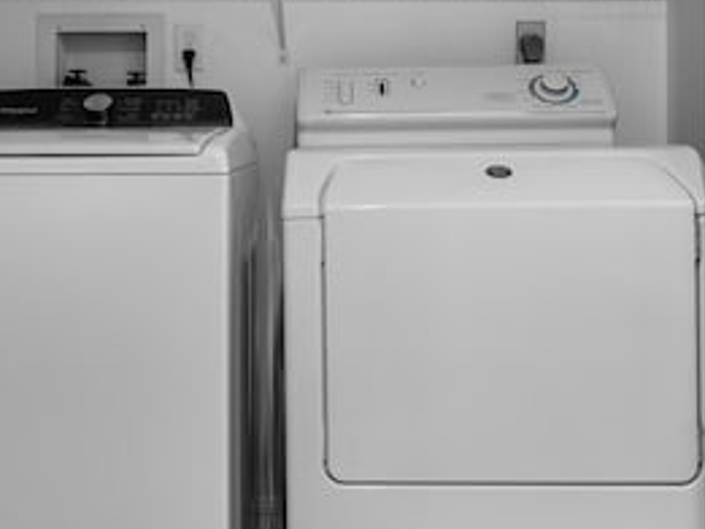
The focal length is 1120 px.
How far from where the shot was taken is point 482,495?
1796 millimetres

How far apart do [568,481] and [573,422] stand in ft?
0.31

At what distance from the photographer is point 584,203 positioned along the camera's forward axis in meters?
1.74

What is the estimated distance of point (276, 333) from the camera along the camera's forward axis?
258 cm

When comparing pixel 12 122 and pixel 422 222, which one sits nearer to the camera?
pixel 422 222

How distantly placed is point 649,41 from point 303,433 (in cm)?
131

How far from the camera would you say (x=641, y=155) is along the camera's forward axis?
6.12 ft

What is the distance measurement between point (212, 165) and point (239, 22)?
0.84m

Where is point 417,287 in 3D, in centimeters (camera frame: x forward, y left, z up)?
(175, -10, -3)

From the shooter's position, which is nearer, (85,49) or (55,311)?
(55,311)

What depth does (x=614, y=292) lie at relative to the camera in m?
1.75

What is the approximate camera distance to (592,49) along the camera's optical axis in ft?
8.30

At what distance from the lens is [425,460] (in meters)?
1.79

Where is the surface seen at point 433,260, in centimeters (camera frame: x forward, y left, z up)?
(175, -13, 1)

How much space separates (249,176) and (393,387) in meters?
0.60

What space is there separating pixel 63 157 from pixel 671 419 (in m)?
1.04

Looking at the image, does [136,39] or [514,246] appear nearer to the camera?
[514,246]

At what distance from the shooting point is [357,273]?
175 cm

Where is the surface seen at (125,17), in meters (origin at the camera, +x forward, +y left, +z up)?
(2.52, 0.52, 0.56)

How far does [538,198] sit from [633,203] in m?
0.15

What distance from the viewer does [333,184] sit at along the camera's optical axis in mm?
1809
